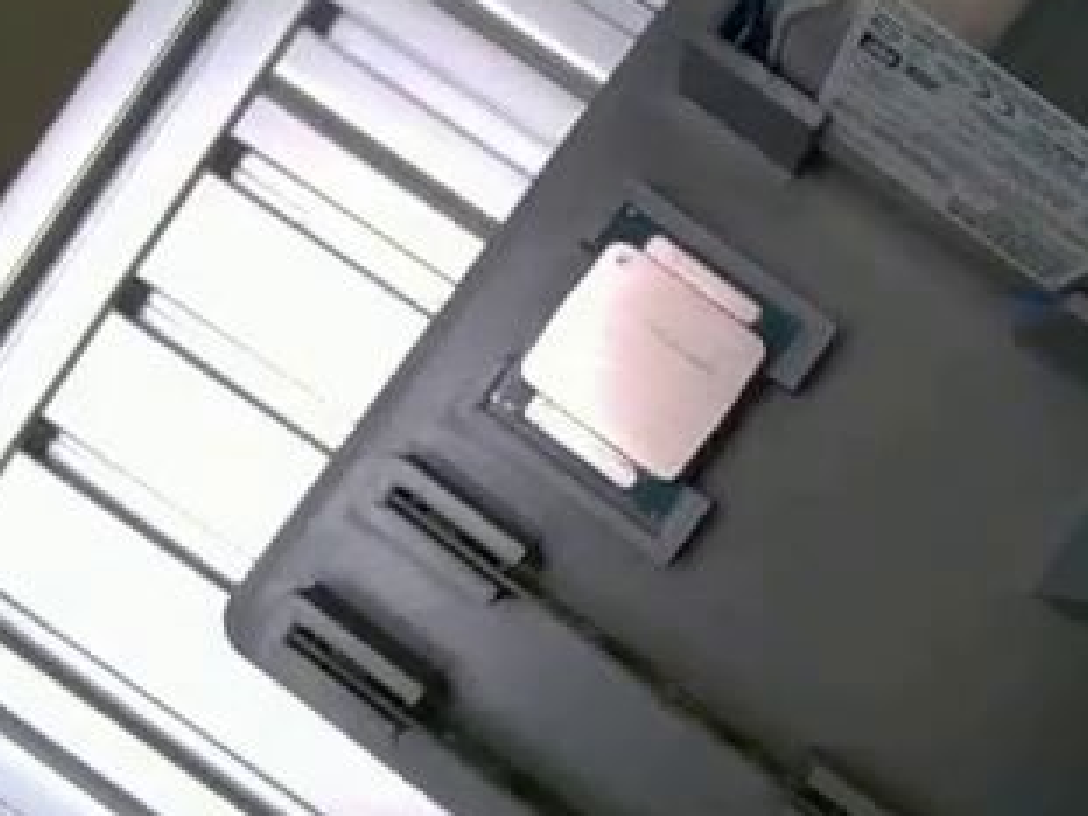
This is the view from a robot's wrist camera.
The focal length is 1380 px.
> Is the square silver processor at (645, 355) too wide for the fingers, given they open to 0.018 m? Return JSON.
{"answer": true}
> From the square silver processor at (645, 355) to the grey parts tray at (771, 702): what is the 3D move in camera-relative left/right, up/down and forward/back? Report lengths in metres. Positive means right and up and forward. Return JSON.
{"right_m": 0.028, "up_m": -0.076, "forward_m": 0.010}
